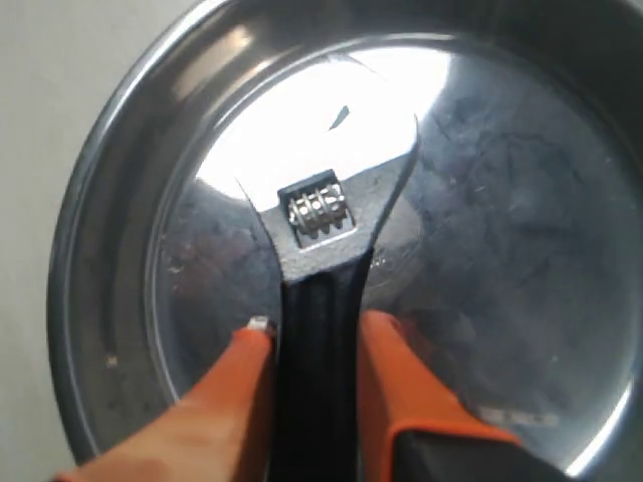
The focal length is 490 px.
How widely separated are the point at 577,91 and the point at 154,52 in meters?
0.16

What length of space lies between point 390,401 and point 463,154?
13.1 cm

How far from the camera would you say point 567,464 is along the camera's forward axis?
0.535 feet

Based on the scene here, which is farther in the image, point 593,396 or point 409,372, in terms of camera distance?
point 593,396

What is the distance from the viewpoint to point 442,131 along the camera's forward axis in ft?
0.65

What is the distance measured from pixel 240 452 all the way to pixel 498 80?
17.3 cm

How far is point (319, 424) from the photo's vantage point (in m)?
0.11

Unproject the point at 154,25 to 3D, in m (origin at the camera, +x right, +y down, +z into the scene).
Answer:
(-0.082, -0.096, 0.246)

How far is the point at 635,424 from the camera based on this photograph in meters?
0.16

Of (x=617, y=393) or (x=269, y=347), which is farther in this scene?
(x=617, y=393)

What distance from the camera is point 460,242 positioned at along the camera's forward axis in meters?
0.19

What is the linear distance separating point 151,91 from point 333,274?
4.89 inches

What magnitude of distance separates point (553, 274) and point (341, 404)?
10.5cm

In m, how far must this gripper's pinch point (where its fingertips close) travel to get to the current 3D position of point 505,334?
0.09

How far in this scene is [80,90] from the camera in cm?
25.0

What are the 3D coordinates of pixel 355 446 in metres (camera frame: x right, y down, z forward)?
(0.008, 0.050, 0.110)

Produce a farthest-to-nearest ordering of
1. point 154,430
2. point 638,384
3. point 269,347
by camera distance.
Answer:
point 638,384, point 269,347, point 154,430

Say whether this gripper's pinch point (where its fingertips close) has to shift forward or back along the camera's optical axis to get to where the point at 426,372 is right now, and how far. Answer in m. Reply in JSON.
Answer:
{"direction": "back", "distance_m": 0.029}

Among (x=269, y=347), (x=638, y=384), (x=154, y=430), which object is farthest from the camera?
(x=638, y=384)

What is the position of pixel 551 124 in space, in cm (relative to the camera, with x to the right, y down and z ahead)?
(8.7, -3.6, 18.7)

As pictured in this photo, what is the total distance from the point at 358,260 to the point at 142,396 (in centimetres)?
12.6

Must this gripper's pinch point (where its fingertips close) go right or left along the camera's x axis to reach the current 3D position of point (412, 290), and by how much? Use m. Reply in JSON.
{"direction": "right", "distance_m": 0.035}

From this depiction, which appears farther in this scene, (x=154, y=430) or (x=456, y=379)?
(x=456, y=379)

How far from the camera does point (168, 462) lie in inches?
2.43

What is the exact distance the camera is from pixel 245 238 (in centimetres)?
20.7

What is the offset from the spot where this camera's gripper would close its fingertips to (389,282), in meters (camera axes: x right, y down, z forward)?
(0.027, -0.008, 0.070)

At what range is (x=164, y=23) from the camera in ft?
0.80
